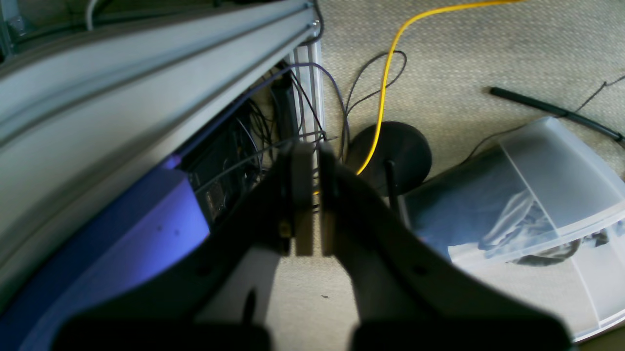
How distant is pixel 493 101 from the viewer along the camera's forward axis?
0.579 meters

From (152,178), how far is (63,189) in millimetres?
37

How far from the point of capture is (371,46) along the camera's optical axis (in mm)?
555

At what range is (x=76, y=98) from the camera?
0.330 ft

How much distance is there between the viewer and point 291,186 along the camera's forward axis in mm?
97

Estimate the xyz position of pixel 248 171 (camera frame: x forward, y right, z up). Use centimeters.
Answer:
(70.5, -17.0, 1.2)

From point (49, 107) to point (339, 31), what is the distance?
1.802 feet

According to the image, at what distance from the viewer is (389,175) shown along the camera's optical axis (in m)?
0.634

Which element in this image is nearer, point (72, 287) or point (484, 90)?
point (72, 287)

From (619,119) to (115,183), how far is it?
87.3cm

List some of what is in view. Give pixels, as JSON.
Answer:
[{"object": "yellow cable", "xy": [387, 64]}, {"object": "clear plastic bin", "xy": [552, 195]}]

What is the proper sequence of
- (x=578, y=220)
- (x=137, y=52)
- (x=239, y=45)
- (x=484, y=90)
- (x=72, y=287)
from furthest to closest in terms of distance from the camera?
(x=484, y=90)
(x=578, y=220)
(x=239, y=45)
(x=137, y=52)
(x=72, y=287)

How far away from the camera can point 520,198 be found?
1.735 ft

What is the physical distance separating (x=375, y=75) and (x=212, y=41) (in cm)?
46.6

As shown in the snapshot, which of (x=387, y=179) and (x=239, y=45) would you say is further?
(x=387, y=179)

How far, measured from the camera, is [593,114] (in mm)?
562

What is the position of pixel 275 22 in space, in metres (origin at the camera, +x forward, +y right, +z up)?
(0.296, -0.042, 0.171)

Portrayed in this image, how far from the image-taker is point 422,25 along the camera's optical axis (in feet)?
1.704
